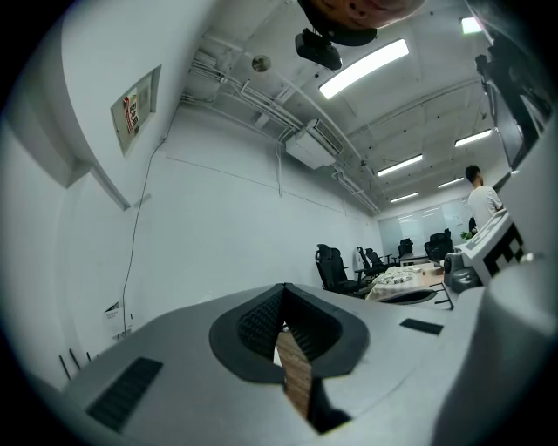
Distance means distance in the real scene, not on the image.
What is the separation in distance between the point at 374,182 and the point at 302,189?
3973mm

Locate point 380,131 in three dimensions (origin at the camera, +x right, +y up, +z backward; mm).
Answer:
(2280, 2068, -2209)

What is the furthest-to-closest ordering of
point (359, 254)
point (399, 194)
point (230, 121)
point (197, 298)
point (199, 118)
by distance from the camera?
1. point (399, 194)
2. point (359, 254)
3. point (230, 121)
4. point (199, 118)
5. point (197, 298)

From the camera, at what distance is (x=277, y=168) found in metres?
2.082

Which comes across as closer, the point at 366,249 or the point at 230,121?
the point at 230,121

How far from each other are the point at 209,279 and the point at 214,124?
77.11 inches

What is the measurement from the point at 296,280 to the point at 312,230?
922 mm

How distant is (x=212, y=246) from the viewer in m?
1.214

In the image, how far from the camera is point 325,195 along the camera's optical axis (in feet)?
9.645

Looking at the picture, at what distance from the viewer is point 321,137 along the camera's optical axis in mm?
1811

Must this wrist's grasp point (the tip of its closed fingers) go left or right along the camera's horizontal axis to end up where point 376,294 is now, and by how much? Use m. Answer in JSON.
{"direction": "right", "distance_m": 0.730}

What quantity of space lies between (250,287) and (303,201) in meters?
1.645

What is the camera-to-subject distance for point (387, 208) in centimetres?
522.2

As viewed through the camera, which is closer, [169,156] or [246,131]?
[169,156]

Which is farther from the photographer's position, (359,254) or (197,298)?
(359,254)

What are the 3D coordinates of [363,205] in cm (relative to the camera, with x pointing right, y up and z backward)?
(344.4, 68.6, -494.0)

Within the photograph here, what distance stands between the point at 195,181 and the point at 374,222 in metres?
7.015

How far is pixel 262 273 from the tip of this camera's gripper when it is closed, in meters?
1.526

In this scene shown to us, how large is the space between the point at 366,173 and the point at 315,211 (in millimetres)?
3166

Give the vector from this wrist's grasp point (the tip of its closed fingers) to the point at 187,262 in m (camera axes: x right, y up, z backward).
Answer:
(-0.856, -0.325, -0.924)

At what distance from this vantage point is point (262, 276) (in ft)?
4.916

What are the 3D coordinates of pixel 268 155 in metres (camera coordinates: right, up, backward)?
(-0.188, 1.087, -2.021)

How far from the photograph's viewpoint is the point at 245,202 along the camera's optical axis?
156.9 cm

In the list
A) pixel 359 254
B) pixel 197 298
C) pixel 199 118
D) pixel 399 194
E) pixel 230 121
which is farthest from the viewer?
pixel 399 194

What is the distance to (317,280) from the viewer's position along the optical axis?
2.105 m

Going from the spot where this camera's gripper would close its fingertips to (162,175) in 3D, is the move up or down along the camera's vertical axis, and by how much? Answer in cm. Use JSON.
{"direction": "up", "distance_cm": 51.1}

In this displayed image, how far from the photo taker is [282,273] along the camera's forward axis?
1692mm
